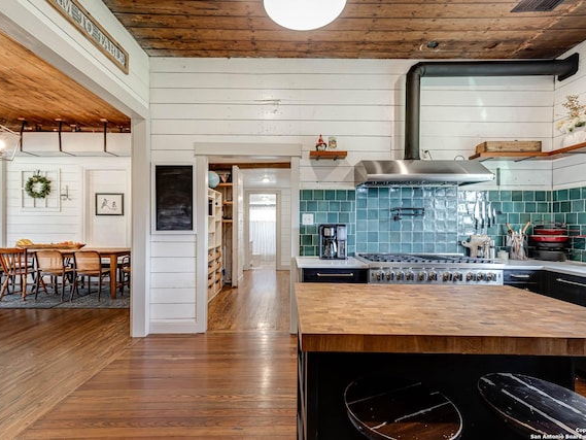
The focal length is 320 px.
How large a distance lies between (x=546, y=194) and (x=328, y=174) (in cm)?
233

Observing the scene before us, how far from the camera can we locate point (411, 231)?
349 cm

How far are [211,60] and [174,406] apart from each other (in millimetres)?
3231

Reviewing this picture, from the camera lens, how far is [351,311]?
125 cm

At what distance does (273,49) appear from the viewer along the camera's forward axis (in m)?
3.30

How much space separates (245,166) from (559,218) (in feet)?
15.7

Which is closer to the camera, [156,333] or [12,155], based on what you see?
[156,333]

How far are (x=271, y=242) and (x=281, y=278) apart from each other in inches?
119

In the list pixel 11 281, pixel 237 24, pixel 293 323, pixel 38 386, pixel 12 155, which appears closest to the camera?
pixel 38 386

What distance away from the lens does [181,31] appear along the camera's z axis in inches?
116

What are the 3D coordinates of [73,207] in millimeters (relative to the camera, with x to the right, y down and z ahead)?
(-4249, -239, 6211)

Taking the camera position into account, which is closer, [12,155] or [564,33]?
[564,33]

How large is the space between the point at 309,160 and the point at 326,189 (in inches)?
14.5

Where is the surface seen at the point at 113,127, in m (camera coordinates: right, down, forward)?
(-3.20, -1.66, 5.73)

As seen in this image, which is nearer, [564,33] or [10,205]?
[564,33]

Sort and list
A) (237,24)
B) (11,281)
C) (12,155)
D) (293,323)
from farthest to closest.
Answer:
(11,281), (12,155), (293,323), (237,24)

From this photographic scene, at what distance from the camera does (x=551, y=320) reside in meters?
1.14

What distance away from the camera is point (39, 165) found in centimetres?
615

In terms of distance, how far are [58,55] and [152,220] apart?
1.76m

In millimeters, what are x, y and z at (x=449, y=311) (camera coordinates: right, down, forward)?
(607, 356, 1260)

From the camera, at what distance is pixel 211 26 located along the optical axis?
113 inches

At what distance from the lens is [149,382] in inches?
94.6

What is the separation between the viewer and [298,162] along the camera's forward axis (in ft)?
11.5
